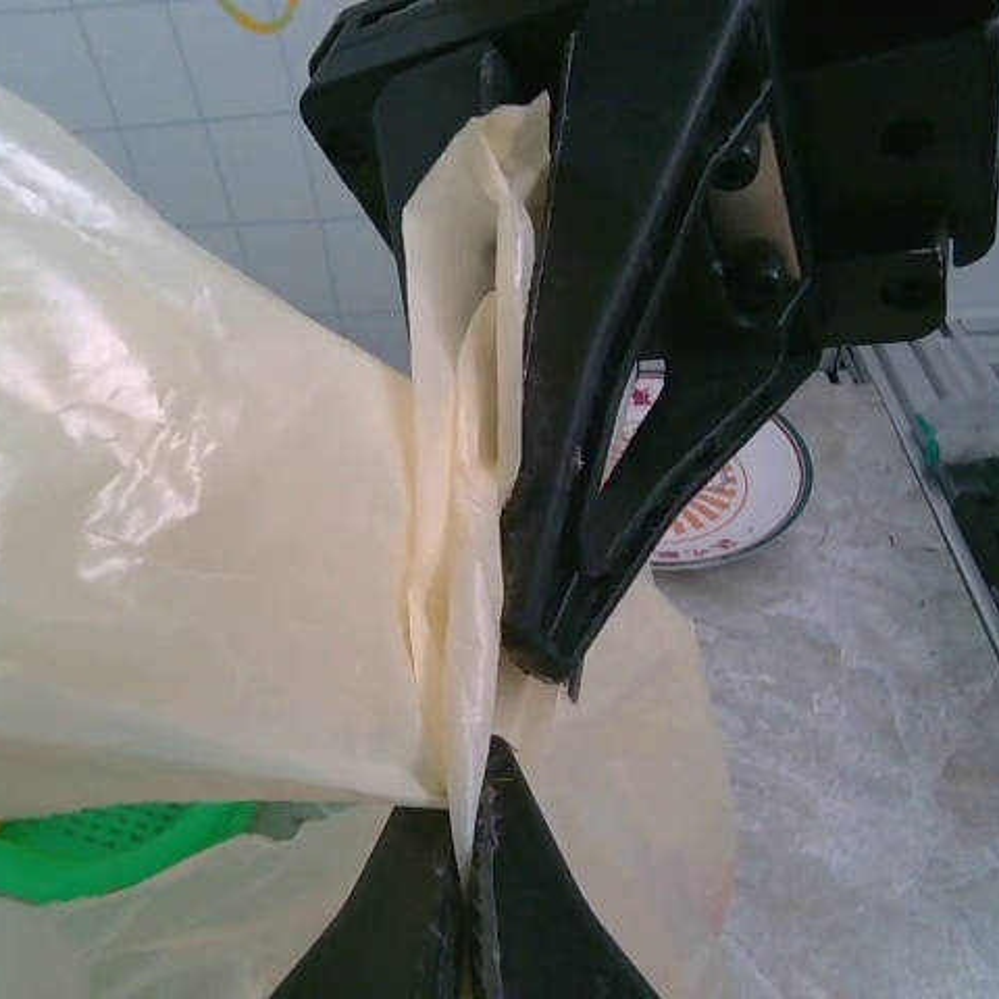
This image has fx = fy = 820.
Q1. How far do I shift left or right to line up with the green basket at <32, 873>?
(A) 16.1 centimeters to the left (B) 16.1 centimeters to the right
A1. A

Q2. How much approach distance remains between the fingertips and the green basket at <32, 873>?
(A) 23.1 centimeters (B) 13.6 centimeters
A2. B

